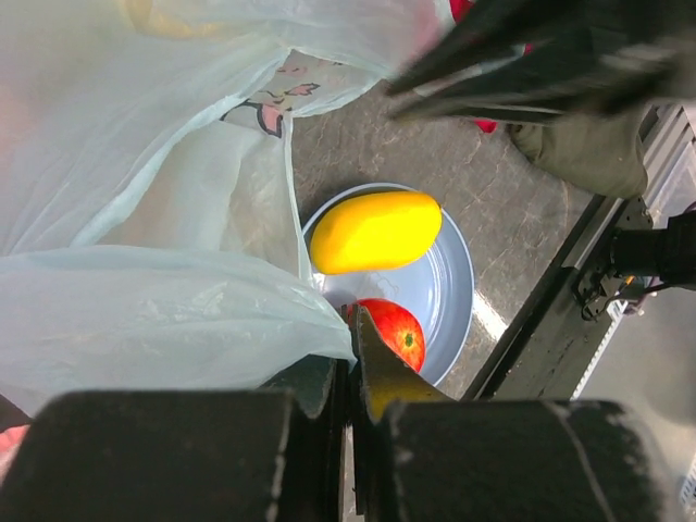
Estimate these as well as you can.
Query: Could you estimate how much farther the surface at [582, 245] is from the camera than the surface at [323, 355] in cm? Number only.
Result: 45.9
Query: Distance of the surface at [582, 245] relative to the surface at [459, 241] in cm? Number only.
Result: 25.0
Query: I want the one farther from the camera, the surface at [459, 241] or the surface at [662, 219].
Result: surface at [662, 219]
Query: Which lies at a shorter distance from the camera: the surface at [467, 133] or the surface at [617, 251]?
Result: surface at [467, 133]
